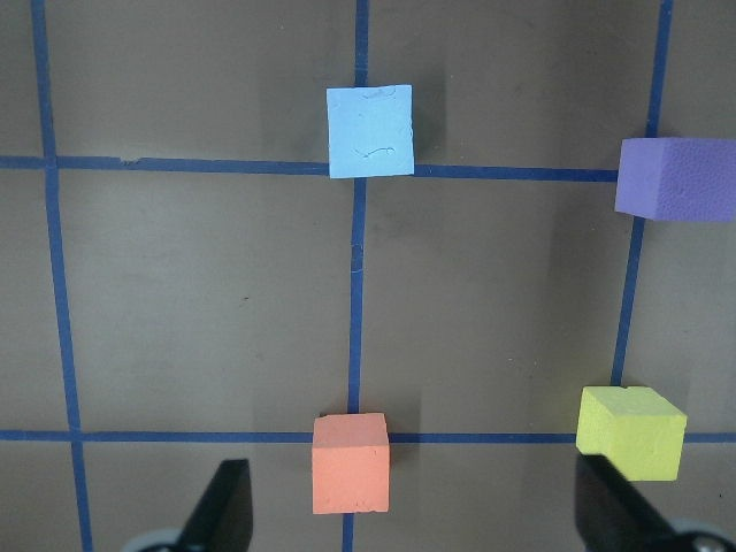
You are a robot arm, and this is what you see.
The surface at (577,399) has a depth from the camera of 49 centimetres.
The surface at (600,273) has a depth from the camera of 46 centimetres.
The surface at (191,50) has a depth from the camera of 41 centimetres.
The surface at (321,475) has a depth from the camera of 43 centimetres.
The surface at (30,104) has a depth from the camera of 41 centimetres.
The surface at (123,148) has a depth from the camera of 42 centimetres.
